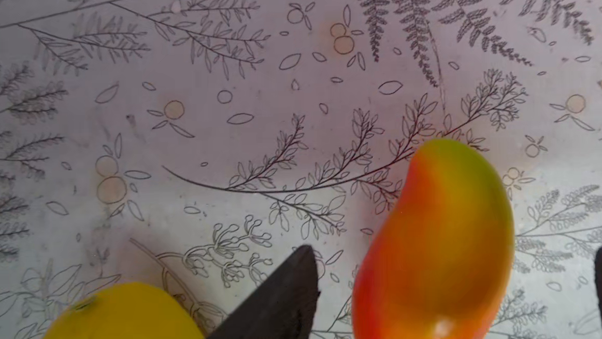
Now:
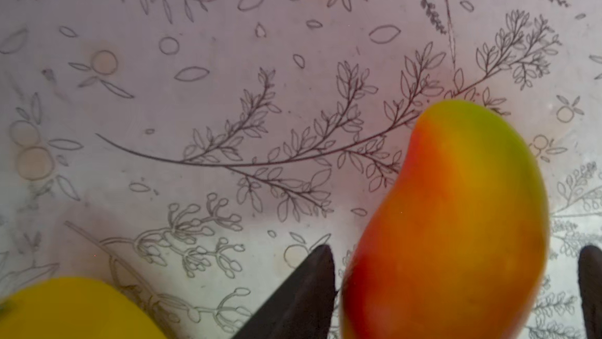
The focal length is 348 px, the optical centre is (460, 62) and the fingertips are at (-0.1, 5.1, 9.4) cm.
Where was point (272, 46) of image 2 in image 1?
[304, 97]
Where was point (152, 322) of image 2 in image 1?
[195, 324]
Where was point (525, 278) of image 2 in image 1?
[495, 286]
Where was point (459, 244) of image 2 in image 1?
[442, 257]
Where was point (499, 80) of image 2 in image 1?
[479, 123]
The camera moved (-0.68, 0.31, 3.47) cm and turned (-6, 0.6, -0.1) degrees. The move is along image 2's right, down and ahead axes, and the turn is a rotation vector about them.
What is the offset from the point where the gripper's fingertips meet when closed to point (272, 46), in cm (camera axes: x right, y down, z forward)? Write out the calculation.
In image 1: (304, 97)
Lens distortion: small
With the camera's turn undone = (304, 97) rotated by (6, -0.6, 0.1) degrees = (300, 60)
Parallax in x = 300 - 272 = 28 px
Pixels from centre = 300 - 460 = -160 px
Depth = (focal length * move right - pixels from centre * move ahead) / parallax = (348 * (-0.68) - (-160) * 3.47) / 28 = (-236.64 - (-555.2)) / 28 = 318.56 / 28 = 11.4 cm
Right of the camera = (x - centre x) * depth / focal length = (272 - 460) * 11.4 / 348 = -6.2 cm
Down from the camera = (y - centre y) * depth / focal length = (46 - 62) * 11.4 / 348 = -0.5 cm
From the fingertips = (right, down, depth) - fingertips = (-6.2, -0.5, 11.4) - (-0.1, 5.1, 9.4) = (-6.1, -5.6, 2.0) cm
Between the fingers? no
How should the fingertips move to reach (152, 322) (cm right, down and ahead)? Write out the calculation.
In image 1: (195, 324)
Lens distortion: small
With the camera's turn undone = (195, 324) rotated by (6, -0.6, 0.1) degrees = (207, 272)
Parallax in x = 207 - 152 = 55 px
Pixels from centre = 207 - 460 = -253 px
Depth = (focal length * move right - pixels from centre * move ahead) / parallax = (348 * (-0.68) - (-253) * 3.47) / 55 = (-236.64 - (-877.91)) / 55 = 641.27 / 55 = 11.7 cm
Right of the camera ≈ -10.4 cm
Down from the camera ≈ 8.2 cm
From the fingertips = (right, down, depth) - fingertips = (-10.4, 8.2, 11.7) - (-0.1, 5.1, 9.4) = (-10.3, 3.1, 2.3) cm
Between the fingers? no
